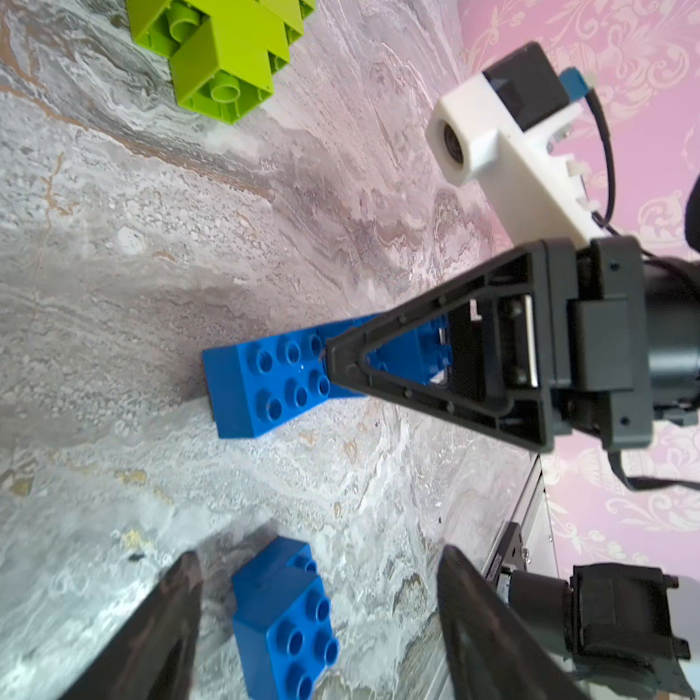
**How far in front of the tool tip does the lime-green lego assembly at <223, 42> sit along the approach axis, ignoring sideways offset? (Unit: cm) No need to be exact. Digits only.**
13

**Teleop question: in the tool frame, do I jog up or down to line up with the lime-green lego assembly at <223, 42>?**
up

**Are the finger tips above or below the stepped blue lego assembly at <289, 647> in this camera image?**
above

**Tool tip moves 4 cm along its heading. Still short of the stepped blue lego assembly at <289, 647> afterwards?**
no

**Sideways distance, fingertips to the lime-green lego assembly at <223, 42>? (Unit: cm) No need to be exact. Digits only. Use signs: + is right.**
-4

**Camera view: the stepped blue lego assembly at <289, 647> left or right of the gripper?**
left

